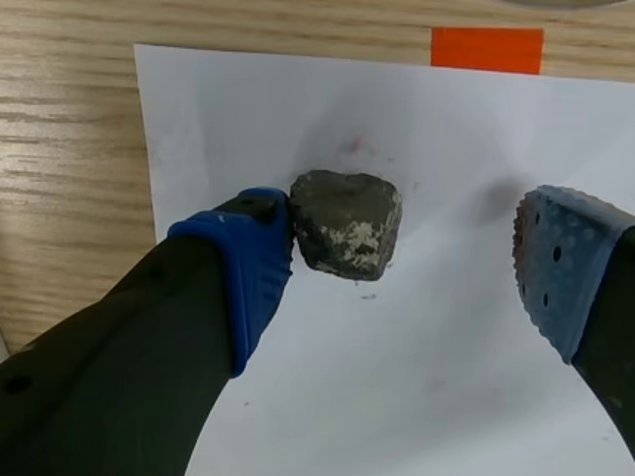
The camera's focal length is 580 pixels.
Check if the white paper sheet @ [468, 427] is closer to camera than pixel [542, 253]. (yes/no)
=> No.
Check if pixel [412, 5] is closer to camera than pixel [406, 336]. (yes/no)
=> Yes.
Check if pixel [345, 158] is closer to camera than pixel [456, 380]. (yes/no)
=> Yes.
